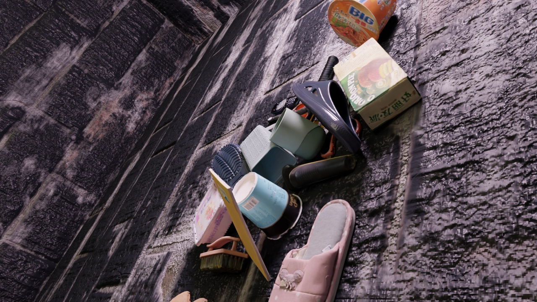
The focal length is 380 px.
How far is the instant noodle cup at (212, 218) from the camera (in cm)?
98.3
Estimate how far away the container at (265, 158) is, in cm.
93.1
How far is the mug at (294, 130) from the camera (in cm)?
86.5
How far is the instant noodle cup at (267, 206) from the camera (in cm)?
79.5
